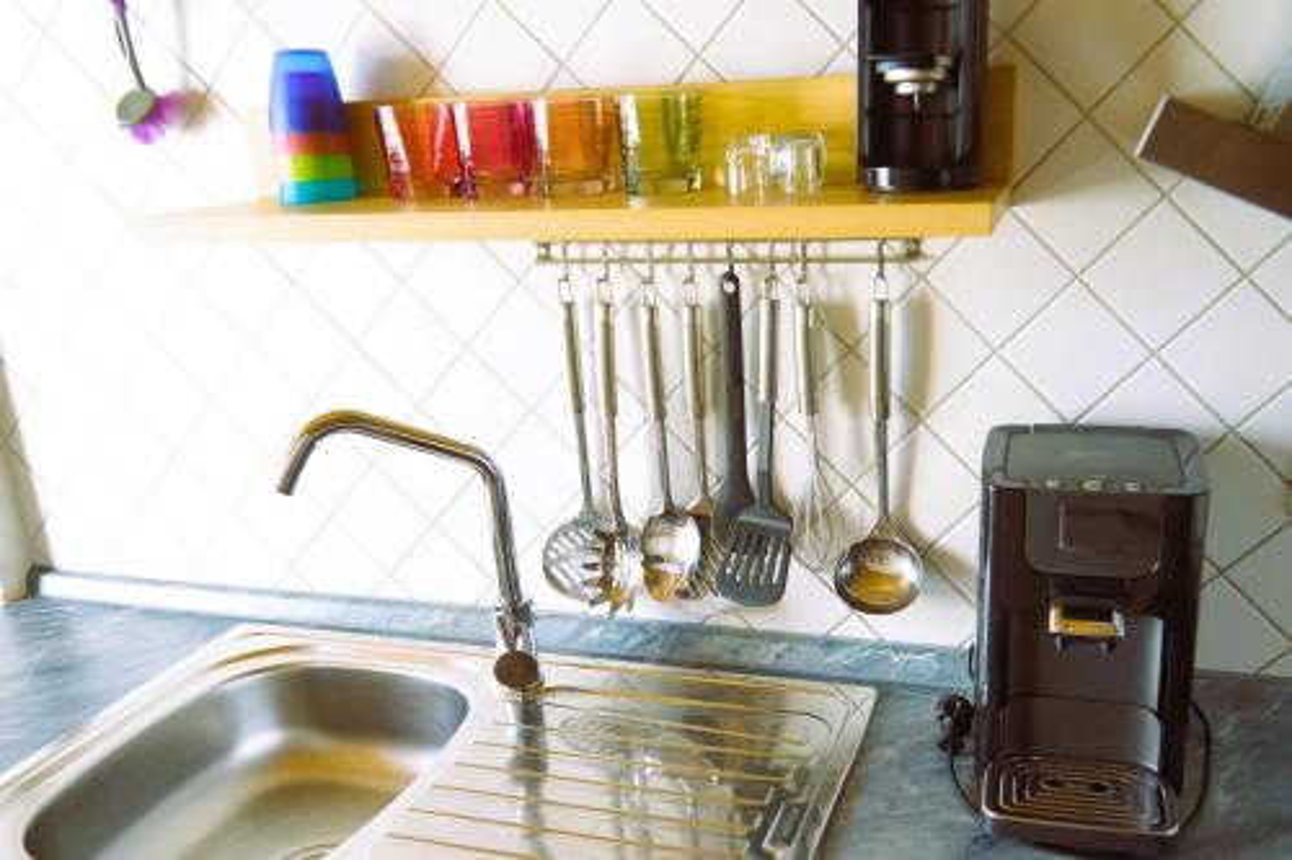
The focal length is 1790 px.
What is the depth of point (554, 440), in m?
1.696
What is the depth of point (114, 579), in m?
1.939
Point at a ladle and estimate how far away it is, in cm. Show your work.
Location: (885, 546)
Opposite edges: (879, 244), (879, 613)
Span in pixels = 613 − 244 = 369 px
Physical span ≈ 33.0 cm
Depth = focal length × physical span / span in pixels = 1790 × 33.0 / 369 = 160.1 cm
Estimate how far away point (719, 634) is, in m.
1.683
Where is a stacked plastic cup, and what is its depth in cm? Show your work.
Location: (308, 130)
Opposite edges: (298, 50), (321, 202)
Span in pixels = √((321 − 298)² + (202 − 50)²) = 154 px
Physical span ≈ 13.6 cm
Depth = focal length × physical span / span in pixels = 1790 × 13.6 / 154 = 158.1 cm
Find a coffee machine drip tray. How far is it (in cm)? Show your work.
Location: (1078, 801)
Opposite edges: (983, 788), (1177, 814)
Span in pixels = √((1177 − 983)² + (814 − 788)²) = 196 px
Physical span ≈ 15.2 cm
Depth = focal length × physical span / span in pixels = 1790 × 15.2 / 196 = 138.8 cm
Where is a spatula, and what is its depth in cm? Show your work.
Location: (763, 517)
Opposite edges: (753, 605), (771, 277)
Span in pixels = √((771 − 753)² + (605 − 277)²) = 328 px
Physical span ≈ 29.8 cm
Depth = focal length × physical span / span in pixels = 1790 × 29.8 / 328 = 162.6 cm
